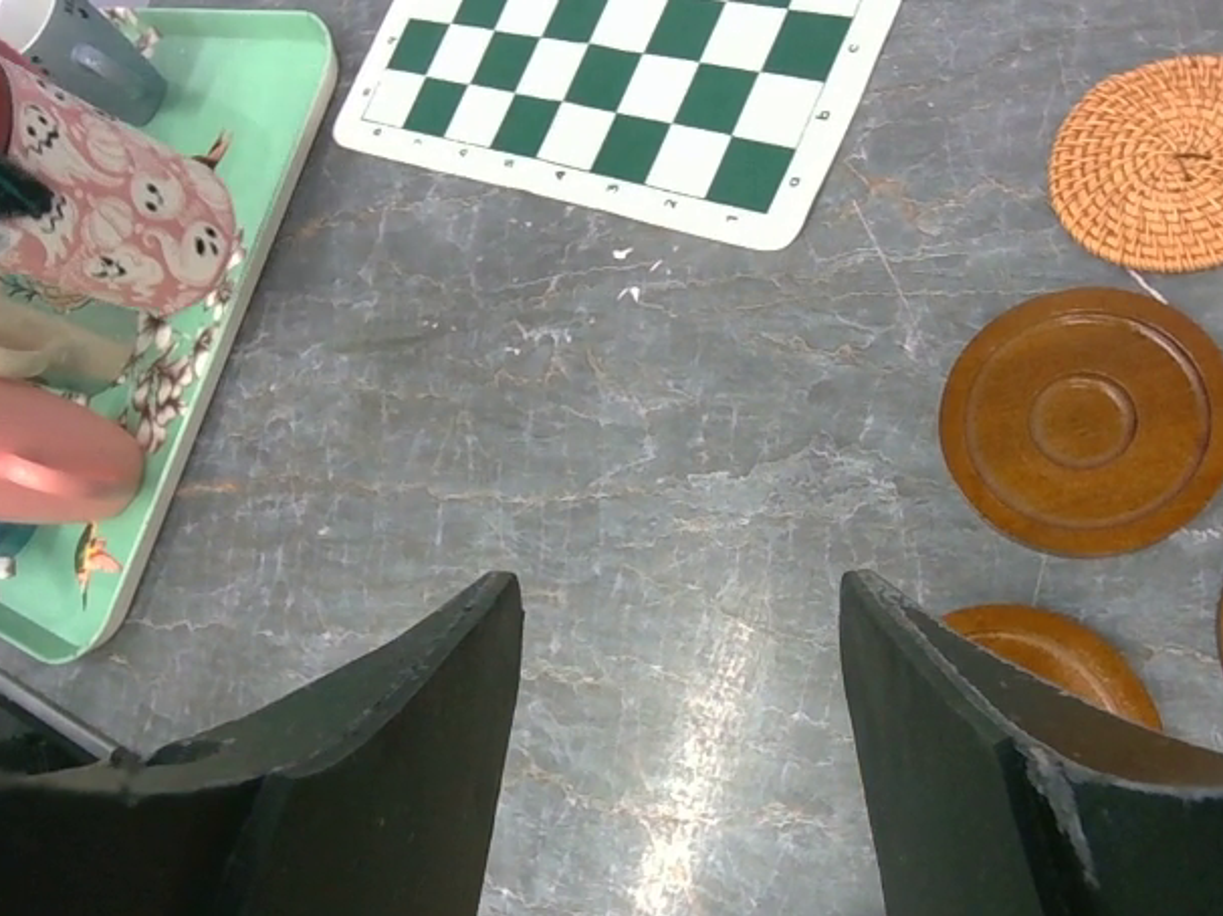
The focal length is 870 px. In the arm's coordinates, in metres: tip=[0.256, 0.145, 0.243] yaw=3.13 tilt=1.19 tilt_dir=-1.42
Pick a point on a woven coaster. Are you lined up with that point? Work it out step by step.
Woven coaster: pixel (1187, 142)
Going straight down, the gripper lands at: (898, 670)
Error right in the image ≈ 0.133 m
Error up in the image ≈ 0.209 m
Image right, in the arm's axes = (cos(yaw), sin(yaw)) = (cos(3.13), sin(3.13)) = (-1.000, 0.012)
Image up, in the arm's axes = (-sin(yaw), cos(yaw)) = (-0.012, -1.000)
Move = error right × image right + error up × image up = 0.133 × (-1.000, 0.012) + 0.209 × (-0.012, -1.000) = (-0.136, -0.207) m
New position = tip + move = (0.256, 0.145) + (-0.136, -0.207) = (0.120, -0.062) m
Length of the move = √((-0.136)² + (-0.207)²) = 0.248 m
Lined up (within 0.02 m)? 0.248 ≥ 0.02, so no
